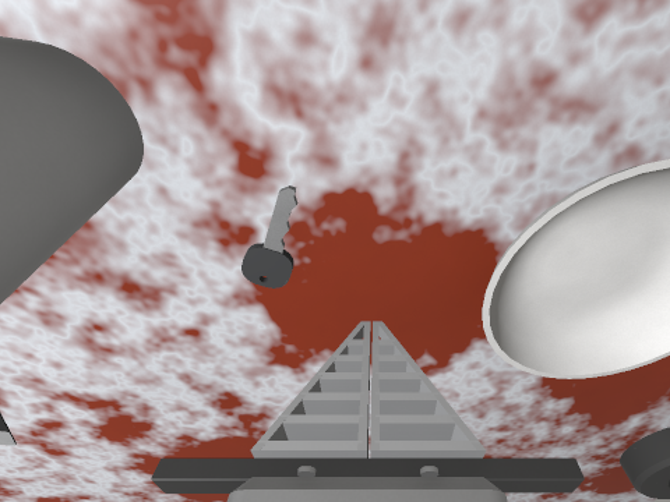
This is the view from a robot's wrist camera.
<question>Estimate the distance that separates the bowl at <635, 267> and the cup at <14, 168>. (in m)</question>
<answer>roughly 0.212 m</answer>
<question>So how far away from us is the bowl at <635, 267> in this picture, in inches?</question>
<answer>roughly 5.1 in</answer>
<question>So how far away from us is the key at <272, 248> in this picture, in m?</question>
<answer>roughly 0.143 m</answer>
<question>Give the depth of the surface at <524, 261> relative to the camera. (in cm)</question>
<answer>roughly 13.2 cm</answer>
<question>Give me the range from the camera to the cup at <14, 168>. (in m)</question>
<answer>roughly 0.076 m</answer>
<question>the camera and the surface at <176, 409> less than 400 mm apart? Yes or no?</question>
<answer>yes</answer>
